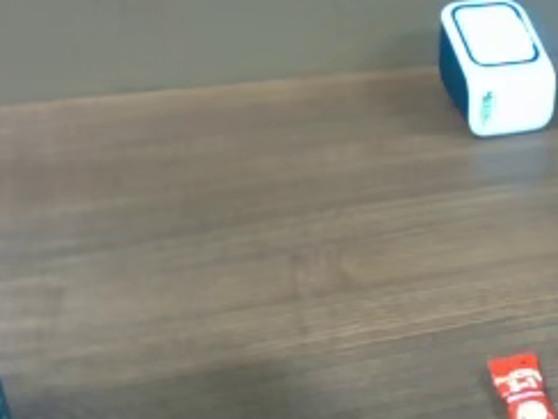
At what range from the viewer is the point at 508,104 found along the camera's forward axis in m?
0.669

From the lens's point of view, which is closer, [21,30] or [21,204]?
[21,204]

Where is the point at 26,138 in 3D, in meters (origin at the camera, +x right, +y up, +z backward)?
(-0.219, 0.062, -0.729)

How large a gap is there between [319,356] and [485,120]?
1.006 feet

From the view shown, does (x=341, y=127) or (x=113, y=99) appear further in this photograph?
(x=113, y=99)

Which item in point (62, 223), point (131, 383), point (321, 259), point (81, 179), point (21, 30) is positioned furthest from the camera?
point (21, 30)

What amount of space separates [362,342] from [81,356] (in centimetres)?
18.2

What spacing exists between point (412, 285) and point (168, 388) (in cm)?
18.3

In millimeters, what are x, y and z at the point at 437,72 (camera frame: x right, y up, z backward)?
(171, 147, -789)

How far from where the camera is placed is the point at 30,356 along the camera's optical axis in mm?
517

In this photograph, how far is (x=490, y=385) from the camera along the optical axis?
0.456 meters

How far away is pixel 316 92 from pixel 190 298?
0.301 m

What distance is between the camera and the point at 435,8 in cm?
76.8

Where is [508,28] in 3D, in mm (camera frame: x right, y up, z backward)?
(219, 174, -693)

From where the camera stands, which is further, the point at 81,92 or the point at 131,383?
the point at 81,92

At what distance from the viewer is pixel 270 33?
767 millimetres

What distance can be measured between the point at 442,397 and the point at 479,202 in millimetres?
209

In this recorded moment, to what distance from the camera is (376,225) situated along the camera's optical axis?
1.951 feet

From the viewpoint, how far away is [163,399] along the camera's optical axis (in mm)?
477

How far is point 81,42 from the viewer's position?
75.6 centimetres

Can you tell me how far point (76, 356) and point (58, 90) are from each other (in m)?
0.349

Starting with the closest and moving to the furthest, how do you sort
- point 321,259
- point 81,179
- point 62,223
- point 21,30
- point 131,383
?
1. point 131,383
2. point 321,259
3. point 62,223
4. point 81,179
5. point 21,30

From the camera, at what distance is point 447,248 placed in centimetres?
56.7
